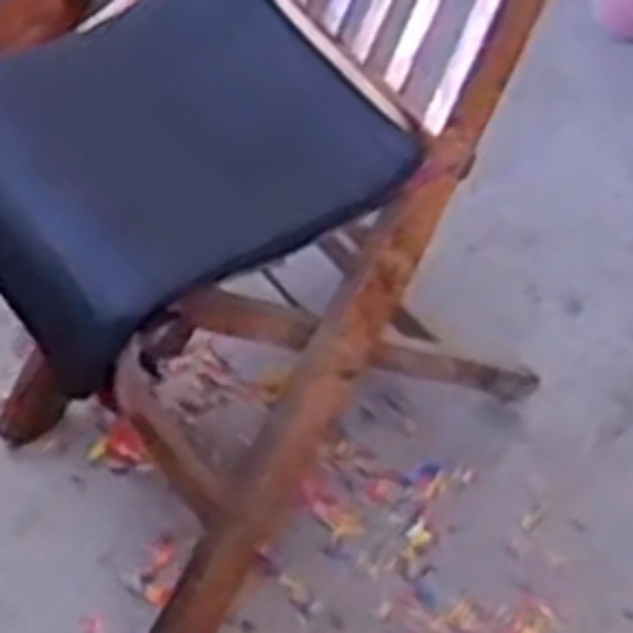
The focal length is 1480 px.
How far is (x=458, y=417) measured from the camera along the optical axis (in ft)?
4.37

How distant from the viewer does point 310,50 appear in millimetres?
1157

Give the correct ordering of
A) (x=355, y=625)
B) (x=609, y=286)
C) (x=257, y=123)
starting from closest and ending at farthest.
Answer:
(x=257, y=123), (x=355, y=625), (x=609, y=286)

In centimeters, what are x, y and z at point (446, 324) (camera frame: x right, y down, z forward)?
(11.8, 0.7, 134.0)

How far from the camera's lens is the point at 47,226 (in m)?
1.10

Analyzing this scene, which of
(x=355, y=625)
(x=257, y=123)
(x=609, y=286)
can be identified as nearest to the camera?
(x=257, y=123)

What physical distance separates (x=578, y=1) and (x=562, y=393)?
19.82 inches

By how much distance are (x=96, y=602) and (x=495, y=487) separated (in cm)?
34.7

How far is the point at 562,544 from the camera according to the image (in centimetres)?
123.4

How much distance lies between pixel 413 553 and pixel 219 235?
0.36 m

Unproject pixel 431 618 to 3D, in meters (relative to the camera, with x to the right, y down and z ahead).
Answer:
(0.093, 0.242, 1.211)

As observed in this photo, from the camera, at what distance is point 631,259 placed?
142.9 cm

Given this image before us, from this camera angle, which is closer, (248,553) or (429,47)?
(429,47)

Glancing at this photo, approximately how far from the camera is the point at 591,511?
125.3cm

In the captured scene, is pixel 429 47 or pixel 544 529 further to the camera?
pixel 544 529

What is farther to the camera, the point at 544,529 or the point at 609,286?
the point at 609,286

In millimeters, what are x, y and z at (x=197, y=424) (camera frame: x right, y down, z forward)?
(-111, 100, 1421)

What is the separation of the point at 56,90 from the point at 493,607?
1.785 ft

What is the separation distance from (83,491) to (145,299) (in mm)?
366

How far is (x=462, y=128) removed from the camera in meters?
1.06

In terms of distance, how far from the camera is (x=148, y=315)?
3.360ft

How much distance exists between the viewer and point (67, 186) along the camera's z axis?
1.12 meters

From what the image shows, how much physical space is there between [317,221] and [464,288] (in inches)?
15.06
